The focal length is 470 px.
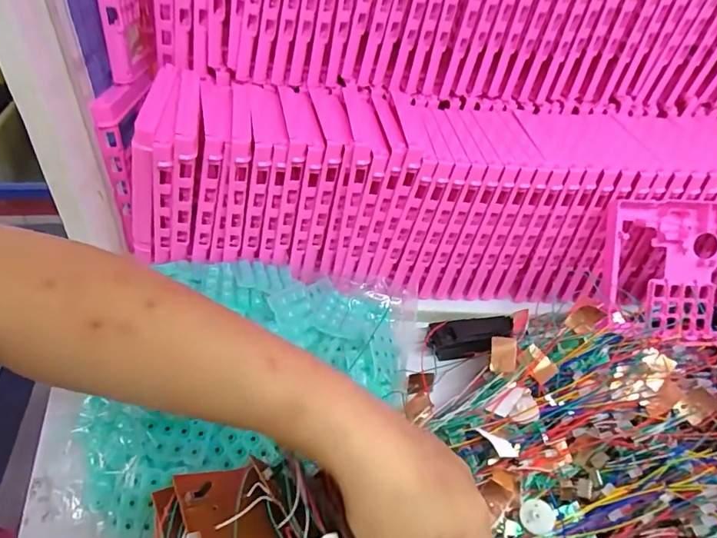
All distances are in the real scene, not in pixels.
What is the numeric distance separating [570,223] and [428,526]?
341 millimetres

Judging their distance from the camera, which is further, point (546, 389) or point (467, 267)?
point (467, 267)

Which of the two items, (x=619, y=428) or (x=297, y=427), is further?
(x=619, y=428)

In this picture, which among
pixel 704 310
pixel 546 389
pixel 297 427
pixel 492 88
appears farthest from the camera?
pixel 492 88

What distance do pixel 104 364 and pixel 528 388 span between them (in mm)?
321

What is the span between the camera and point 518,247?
48.4 cm

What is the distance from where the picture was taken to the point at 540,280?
51.3 centimetres

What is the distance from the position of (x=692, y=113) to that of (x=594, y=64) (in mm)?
135

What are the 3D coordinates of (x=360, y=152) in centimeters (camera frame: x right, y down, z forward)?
(0.2, -10.2, 41.2)

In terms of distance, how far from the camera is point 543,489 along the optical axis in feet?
1.174

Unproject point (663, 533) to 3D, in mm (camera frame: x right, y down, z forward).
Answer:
(207, 179, 328)

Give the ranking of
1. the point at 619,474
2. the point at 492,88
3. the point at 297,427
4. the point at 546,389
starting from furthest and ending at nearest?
1. the point at 492,88
2. the point at 546,389
3. the point at 619,474
4. the point at 297,427

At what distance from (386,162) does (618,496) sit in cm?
31.2

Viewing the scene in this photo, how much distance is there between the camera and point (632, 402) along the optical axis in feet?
1.209

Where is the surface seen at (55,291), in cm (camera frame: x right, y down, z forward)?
(-14.5, 1.1, 22.1)

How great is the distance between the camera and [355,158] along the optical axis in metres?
0.413

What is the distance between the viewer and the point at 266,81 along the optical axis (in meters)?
0.491

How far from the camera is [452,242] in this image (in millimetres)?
476

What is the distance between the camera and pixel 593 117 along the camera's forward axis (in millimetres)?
538

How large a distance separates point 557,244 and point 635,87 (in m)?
0.200

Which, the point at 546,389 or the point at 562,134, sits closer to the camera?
the point at 546,389

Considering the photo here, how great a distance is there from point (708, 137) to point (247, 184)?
521mm

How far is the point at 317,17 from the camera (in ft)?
1.509
